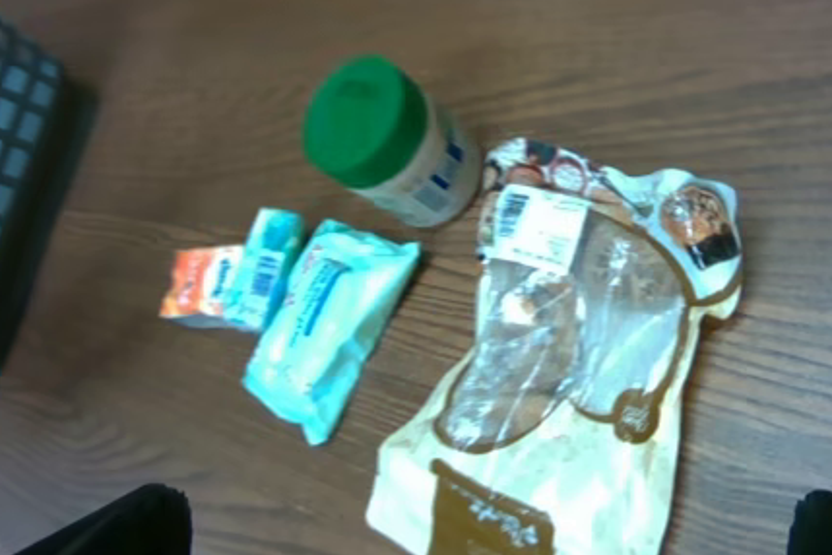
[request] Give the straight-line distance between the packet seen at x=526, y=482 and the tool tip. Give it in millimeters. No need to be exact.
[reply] 188 mm.
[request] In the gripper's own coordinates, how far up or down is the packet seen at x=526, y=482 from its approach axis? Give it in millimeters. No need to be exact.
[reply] 121 mm down.
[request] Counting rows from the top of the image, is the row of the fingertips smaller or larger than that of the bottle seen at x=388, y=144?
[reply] Larger.
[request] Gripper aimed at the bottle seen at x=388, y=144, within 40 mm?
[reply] No.
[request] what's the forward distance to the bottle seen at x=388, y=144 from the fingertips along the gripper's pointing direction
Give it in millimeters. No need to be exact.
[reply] 233 mm forward.
